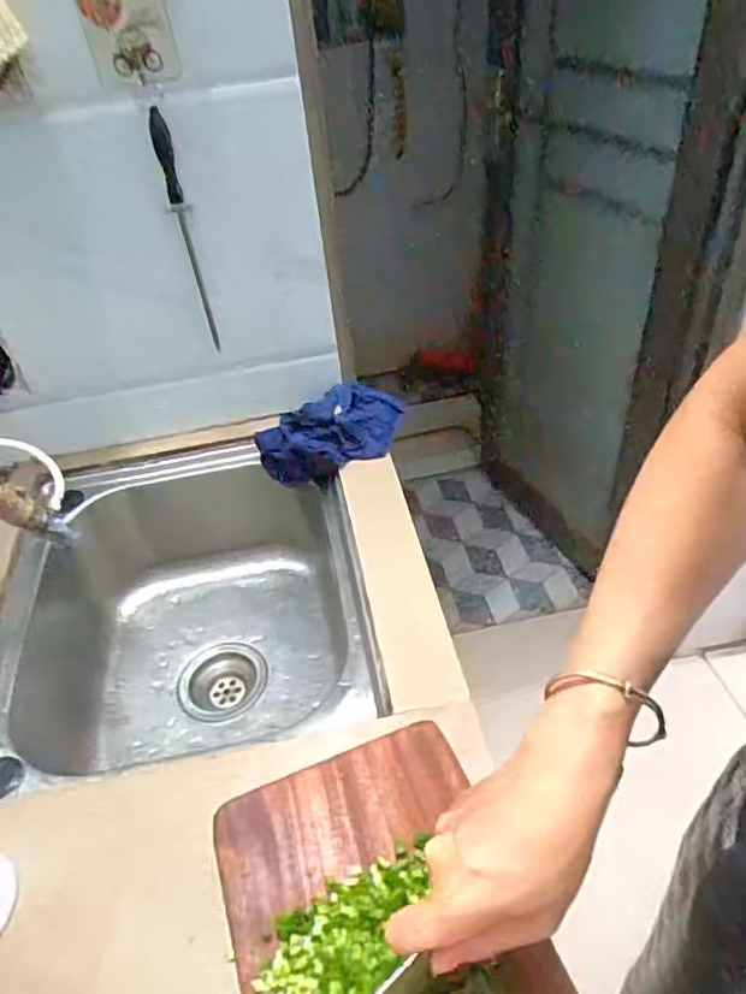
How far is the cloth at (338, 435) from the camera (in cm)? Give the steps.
Opposite edges: (263, 467), (402, 404)
Physical size ≈ 18.7 cm
Apparent size = √((402 − 263)² + (467 − 404)²) = 153 px
Focal length ≈ 680 px
Distance = focal length × physical size ÷ apparent size = 680 × 18.7 ÷ 153 = 83.1 cm
